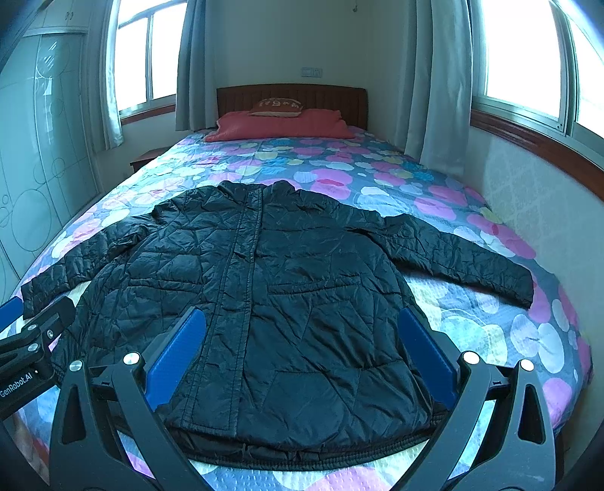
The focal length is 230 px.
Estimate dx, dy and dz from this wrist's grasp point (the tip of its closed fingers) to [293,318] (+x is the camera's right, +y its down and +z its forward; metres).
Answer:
(-0.013, 0.058, 0.161)

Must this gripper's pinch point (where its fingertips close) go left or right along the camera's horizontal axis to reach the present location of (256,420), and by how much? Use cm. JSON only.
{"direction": "left", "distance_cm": 4.7}

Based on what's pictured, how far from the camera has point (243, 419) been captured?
175mm

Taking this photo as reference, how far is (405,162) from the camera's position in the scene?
3.165 feet

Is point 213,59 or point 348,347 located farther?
point 213,59

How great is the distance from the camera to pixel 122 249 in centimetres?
35.8

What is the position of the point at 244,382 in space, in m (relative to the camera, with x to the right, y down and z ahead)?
(-0.063, 0.146, 0.212)

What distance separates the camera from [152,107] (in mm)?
1572

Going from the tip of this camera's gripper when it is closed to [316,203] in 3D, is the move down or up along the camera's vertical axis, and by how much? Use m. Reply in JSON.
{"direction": "up", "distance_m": 0.133}

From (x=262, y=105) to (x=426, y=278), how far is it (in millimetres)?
1497

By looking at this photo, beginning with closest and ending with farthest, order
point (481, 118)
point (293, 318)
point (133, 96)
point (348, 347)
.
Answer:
point (348, 347), point (293, 318), point (481, 118), point (133, 96)

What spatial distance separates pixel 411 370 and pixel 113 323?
393 millimetres

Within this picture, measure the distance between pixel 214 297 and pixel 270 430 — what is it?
0.638 ft

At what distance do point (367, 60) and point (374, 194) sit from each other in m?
1.636

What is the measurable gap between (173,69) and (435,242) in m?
2.382

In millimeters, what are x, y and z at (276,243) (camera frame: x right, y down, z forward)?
(-49, -2, 421)

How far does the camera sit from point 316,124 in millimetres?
1381

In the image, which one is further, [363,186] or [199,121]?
[199,121]

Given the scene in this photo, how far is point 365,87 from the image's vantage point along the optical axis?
5.215 feet

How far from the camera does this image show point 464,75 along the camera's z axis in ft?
1.677

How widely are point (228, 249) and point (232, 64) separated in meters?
1.843

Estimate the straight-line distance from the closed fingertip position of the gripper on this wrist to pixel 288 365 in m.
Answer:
0.147

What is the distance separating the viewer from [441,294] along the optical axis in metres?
0.343

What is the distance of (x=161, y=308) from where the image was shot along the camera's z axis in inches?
10.92

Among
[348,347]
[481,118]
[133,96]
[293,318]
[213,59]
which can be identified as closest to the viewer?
[348,347]

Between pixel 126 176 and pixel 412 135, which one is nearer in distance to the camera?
pixel 412 135

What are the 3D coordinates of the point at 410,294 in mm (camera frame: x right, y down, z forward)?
(161, 73, 318)
